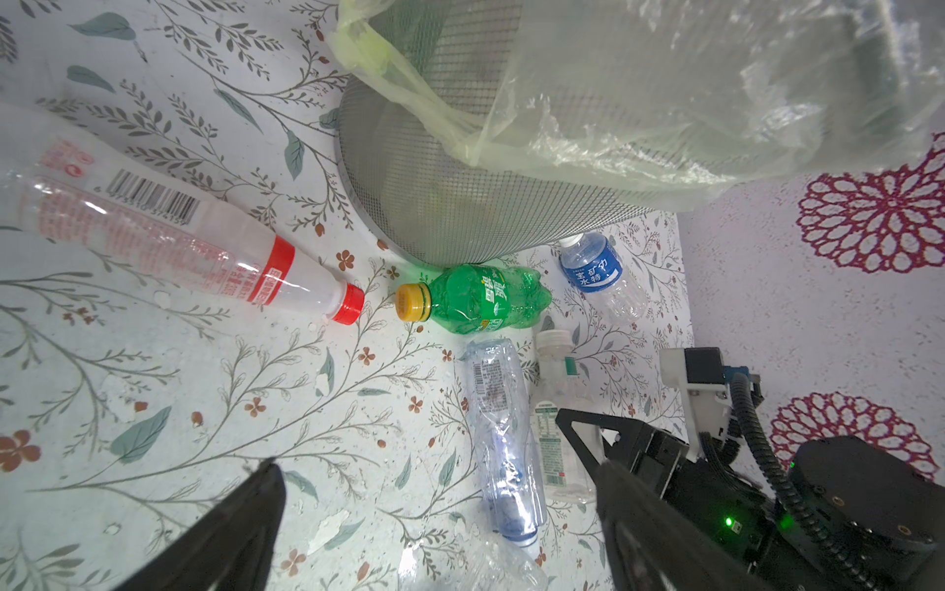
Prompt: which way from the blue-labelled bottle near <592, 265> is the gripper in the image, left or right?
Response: left

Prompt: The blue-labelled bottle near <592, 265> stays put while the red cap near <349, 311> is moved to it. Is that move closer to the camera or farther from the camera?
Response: farther

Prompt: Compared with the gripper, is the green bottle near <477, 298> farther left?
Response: no

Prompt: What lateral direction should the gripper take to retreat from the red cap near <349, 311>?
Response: right

